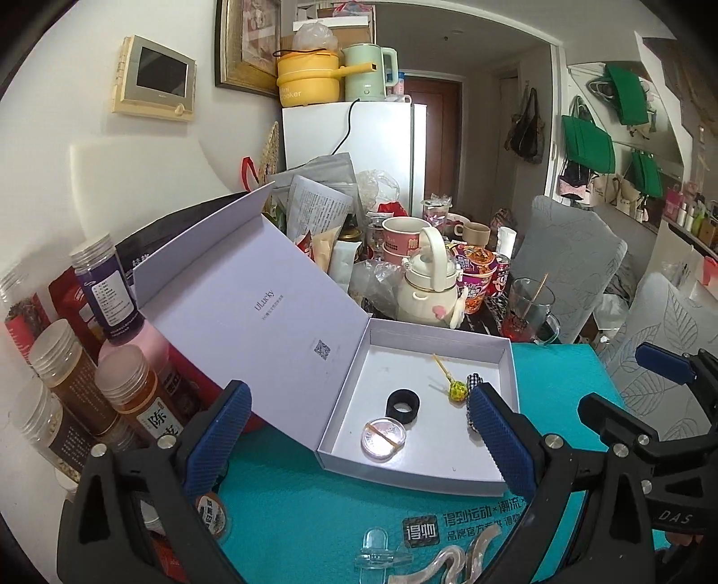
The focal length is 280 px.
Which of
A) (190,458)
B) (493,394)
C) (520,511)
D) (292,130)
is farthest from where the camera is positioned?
(292,130)

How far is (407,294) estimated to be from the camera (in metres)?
0.41

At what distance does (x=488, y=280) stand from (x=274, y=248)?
391mm

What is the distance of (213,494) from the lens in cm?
22.2

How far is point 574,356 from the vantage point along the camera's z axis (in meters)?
0.38

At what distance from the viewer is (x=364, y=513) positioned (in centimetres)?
24.0

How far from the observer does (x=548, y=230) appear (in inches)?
29.23

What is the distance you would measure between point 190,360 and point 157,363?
2.93 inches

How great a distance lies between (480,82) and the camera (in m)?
2.26

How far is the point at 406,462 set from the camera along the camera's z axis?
28.6 cm

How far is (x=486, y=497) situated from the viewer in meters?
0.24

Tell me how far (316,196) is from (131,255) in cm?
35.5

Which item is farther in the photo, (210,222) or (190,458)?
(210,222)

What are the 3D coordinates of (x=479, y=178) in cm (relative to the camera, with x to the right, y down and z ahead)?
(150.3, -154.3, 290.0)

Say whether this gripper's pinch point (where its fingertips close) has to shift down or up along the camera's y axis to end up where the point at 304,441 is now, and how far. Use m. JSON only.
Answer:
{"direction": "down", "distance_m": 0.104}

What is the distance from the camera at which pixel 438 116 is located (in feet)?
9.71

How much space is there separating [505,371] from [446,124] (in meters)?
3.80

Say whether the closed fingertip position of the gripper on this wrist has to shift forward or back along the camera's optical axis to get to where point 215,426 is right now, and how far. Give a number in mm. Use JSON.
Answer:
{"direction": "back", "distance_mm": 53}

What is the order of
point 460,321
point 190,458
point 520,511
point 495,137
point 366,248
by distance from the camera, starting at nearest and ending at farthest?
point 190,458 < point 520,511 < point 460,321 < point 366,248 < point 495,137

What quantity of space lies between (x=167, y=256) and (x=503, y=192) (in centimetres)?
293.6

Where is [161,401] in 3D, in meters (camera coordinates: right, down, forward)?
(-0.179, 0.089, 0.194)

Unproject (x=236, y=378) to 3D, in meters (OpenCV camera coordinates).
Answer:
(-0.113, 0.069, 0.235)

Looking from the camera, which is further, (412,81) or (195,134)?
(412,81)

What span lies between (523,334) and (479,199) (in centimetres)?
317.3

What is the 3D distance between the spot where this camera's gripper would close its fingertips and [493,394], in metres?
0.07

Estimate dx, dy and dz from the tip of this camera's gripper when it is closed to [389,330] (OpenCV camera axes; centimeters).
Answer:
(5.0, 0.5, 28.9)

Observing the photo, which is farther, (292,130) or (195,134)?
(292,130)
